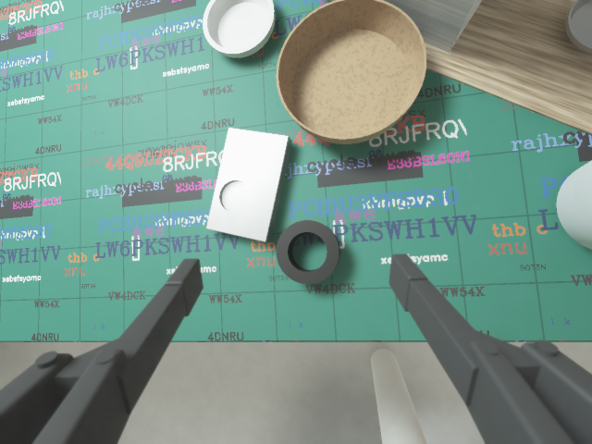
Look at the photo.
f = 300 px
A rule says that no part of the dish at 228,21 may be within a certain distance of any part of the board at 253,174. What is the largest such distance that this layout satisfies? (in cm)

roughly 6.8 cm

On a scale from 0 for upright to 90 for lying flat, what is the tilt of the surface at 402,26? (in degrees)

roughly 7 degrees

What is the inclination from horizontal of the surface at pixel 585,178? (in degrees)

roughly 81 degrees

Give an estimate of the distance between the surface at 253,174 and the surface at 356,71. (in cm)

roughly 12.5 cm

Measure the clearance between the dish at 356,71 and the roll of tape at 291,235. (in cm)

roughly 6.5 cm

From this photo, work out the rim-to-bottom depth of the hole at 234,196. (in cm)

roughly 0.5 cm

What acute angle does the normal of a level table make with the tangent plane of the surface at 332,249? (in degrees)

roughly 90 degrees

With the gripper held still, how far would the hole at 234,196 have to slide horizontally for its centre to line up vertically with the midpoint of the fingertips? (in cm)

roughly 9.4 cm

